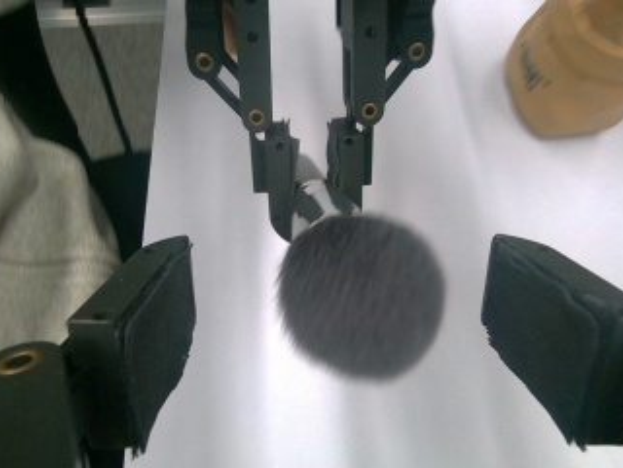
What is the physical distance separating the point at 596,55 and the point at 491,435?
0.660 ft

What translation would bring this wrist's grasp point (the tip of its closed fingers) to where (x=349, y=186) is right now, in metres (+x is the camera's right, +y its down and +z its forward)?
(0.007, -0.025, 0.037)

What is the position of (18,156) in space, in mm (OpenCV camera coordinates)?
(-189, -50, 266)

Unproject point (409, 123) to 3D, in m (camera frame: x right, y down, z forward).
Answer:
(0.065, -0.073, 0.283)

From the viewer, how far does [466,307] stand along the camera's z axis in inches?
9.46

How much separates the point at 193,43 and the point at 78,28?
134.4cm

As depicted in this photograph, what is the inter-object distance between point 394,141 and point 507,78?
90mm

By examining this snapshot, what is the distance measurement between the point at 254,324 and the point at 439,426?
111mm

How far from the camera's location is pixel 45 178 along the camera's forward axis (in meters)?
0.302

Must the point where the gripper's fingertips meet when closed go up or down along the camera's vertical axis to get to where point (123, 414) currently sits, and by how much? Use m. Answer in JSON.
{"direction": "down", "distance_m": 0.021}

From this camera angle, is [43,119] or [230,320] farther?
[43,119]

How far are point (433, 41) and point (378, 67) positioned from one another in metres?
0.020

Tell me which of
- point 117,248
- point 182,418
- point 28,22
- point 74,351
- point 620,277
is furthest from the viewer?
point 28,22

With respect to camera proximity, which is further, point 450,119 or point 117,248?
point 117,248

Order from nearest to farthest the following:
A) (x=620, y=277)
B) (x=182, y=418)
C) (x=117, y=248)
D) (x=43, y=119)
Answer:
(x=182, y=418) → (x=620, y=277) → (x=117, y=248) → (x=43, y=119)

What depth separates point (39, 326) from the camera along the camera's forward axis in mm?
257

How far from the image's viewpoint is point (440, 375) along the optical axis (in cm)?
22.8

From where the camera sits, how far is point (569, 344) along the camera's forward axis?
0.231 feet

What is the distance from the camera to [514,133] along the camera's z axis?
0.922ft

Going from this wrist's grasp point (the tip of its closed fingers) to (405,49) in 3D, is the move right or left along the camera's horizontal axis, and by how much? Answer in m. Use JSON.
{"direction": "right", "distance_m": 0.024}

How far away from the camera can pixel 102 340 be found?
64 millimetres

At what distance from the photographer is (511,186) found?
10.54 inches

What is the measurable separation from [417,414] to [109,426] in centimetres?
18.8

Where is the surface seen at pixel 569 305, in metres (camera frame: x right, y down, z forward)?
(0.042, 0.012, 0.070)

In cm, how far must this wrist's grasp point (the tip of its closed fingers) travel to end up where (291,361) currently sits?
13.3

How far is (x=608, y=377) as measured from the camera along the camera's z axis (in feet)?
0.211

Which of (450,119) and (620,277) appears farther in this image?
(450,119)
